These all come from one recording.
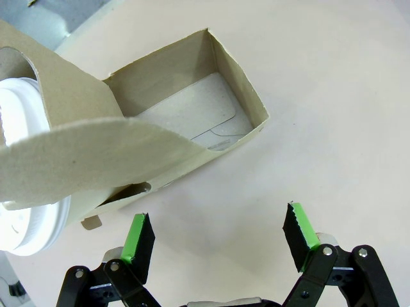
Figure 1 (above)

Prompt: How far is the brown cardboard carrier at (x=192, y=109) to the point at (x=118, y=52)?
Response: 131 mm.

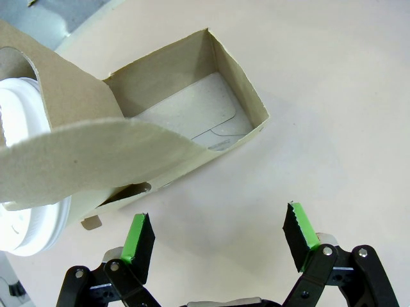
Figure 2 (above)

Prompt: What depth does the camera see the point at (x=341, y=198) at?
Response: 218 mm.

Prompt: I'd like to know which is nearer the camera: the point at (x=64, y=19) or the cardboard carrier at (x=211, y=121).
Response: The cardboard carrier at (x=211, y=121).

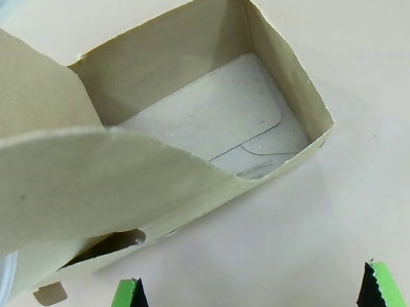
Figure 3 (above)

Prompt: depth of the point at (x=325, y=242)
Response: 223 mm.

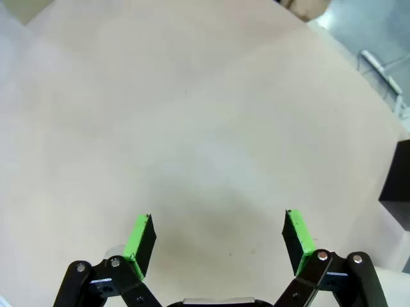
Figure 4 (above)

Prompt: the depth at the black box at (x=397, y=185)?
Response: 251 mm.

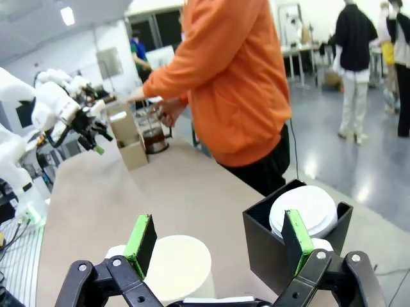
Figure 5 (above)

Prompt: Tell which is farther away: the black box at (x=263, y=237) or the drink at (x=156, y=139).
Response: The drink.

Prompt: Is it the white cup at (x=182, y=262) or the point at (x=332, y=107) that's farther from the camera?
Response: The point at (x=332, y=107).

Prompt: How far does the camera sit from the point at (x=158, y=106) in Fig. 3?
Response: 260 mm.

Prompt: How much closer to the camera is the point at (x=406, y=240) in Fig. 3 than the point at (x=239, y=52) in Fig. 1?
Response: 33 mm.

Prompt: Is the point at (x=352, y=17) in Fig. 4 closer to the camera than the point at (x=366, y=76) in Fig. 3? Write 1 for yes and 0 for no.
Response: 0

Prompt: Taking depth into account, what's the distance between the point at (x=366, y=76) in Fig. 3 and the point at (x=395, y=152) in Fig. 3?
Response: 55 mm.

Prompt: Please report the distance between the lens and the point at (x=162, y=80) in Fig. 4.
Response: 258 mm.

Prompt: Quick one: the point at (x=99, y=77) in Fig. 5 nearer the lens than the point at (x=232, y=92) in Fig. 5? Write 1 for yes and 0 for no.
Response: 0

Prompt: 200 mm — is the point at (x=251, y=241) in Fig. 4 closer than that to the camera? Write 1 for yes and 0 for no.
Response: 0

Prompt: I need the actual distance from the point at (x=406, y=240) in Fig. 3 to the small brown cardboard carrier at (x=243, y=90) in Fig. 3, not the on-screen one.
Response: 147 mm.

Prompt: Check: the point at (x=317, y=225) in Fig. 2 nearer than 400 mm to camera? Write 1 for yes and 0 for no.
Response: 1

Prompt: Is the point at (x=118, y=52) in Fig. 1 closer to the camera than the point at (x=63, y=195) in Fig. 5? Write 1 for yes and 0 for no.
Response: 1

